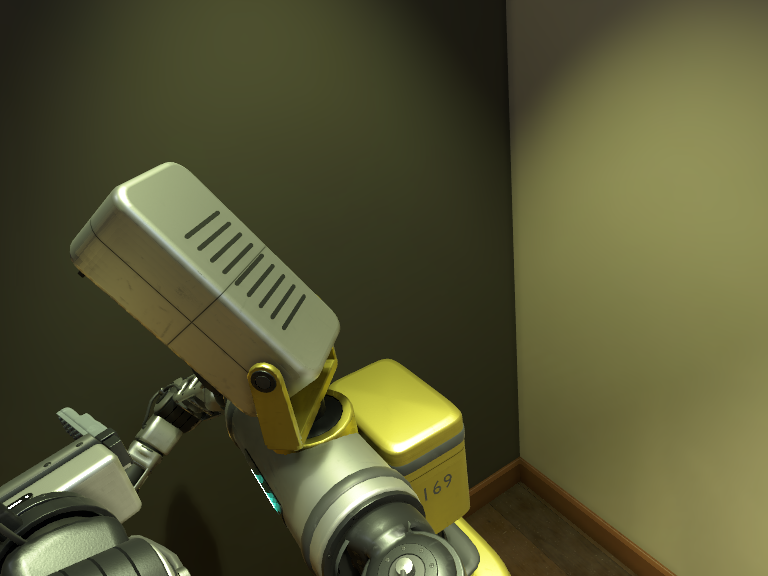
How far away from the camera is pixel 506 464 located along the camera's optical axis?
1915mm

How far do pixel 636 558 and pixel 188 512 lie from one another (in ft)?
4.118

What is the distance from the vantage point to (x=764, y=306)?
1036 millimetres

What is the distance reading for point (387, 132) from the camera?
4.065 ft

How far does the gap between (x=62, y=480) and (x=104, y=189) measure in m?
0.763

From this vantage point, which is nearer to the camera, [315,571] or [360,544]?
[360,544]

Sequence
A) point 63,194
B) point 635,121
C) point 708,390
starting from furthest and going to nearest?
point 708,390 > point 635,121 > point 63,194

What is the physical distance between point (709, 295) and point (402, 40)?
842 mm

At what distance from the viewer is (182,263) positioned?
19.31 inches

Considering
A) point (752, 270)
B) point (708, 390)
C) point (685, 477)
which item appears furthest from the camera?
point (685, 477)

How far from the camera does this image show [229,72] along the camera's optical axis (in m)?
1.017

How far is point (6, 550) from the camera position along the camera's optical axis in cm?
27.7

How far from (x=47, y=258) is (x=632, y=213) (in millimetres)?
1173

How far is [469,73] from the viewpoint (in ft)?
4.295

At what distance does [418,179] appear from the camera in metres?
1.326

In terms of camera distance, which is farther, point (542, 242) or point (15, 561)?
point (542, 242)

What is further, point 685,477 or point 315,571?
point 685,477

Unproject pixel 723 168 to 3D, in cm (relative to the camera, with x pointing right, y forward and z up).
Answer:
(63.0, 101.2, 22.2)

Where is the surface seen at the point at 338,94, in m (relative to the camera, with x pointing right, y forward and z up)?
(-0.096, 1.147, 0.407)

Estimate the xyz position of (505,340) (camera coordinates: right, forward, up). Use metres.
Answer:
(0.378, 1.698, -0.163)

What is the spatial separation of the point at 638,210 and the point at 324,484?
970mm

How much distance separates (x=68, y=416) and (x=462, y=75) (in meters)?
1.149

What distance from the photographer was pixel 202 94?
1004 millimetres
